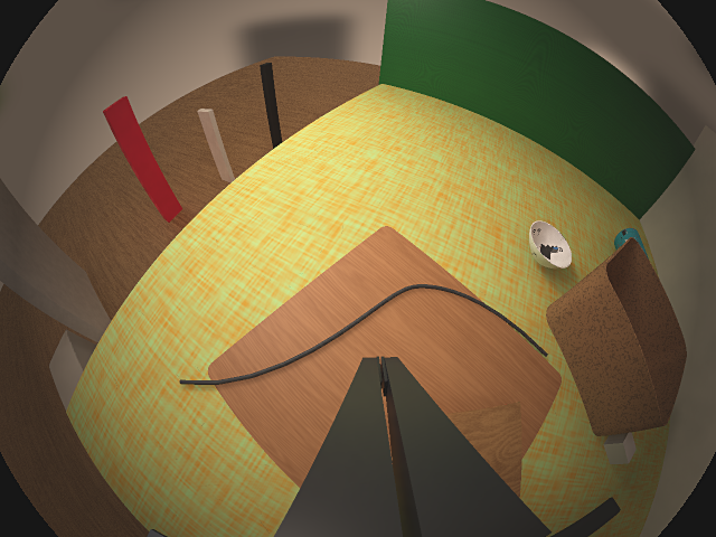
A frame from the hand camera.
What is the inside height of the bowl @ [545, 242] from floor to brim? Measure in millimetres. 29 millimetres
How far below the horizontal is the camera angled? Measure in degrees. 59 degrees
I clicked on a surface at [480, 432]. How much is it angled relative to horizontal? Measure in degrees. 20 degrees
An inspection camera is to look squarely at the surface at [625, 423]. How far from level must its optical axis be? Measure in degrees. 0 degrees
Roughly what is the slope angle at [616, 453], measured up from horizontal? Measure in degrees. 90 degrees
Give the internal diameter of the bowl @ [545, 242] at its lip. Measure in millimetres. 86 millimetres
